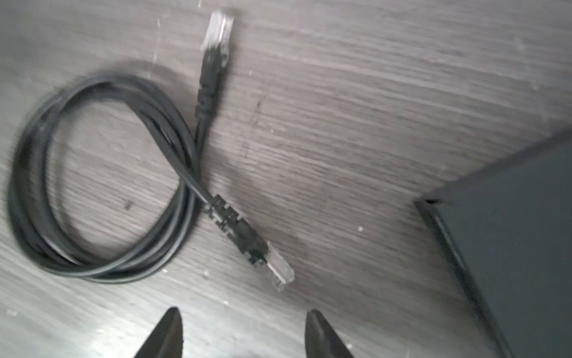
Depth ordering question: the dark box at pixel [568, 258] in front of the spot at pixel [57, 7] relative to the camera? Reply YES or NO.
YES
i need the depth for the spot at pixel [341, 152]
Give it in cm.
about 13.1 cm
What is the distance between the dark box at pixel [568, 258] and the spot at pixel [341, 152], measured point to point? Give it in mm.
about 77 mm
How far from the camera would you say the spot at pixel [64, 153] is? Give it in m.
about 0.137 m
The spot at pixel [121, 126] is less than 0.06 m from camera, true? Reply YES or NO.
NO
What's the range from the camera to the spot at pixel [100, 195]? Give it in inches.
about 5.3 in
